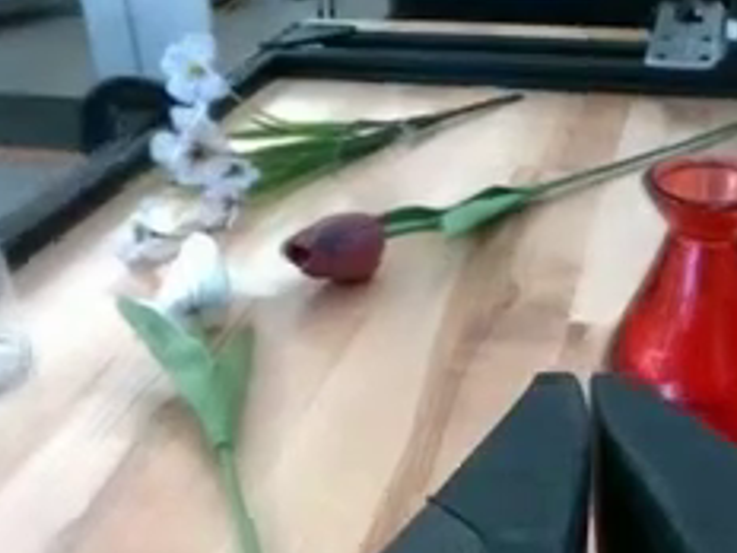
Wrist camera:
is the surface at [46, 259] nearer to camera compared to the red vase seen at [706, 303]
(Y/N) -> N.
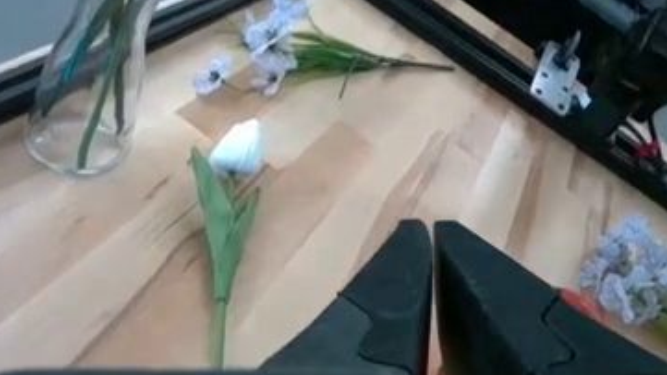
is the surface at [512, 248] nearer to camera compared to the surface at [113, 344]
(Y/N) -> N.
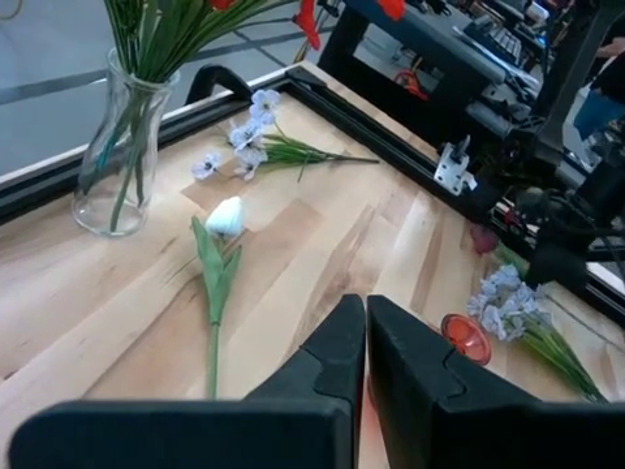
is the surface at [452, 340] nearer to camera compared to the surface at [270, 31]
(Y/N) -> Y.
